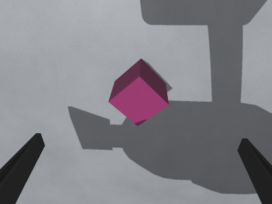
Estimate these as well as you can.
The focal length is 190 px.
Estimate how far from the lens point 68,202 is. Answer in inches.
7.6 inches
How far away from the viewer does the cube located at 139,93 sit? Answer in inches.
3.6 inches
Distance, the cube located at 139,93 to point 249,180? Answer in inches.
5.1 inches
Give the depth of point 1,14 relative to the camera. Answer in inches.
3.7 inches
Please verify whether the lens is less than 2 inches from point 43,48. Answer yes or no.
no
How much distance separates the camera from point 57,182? Answer in inches.
6.9 inches
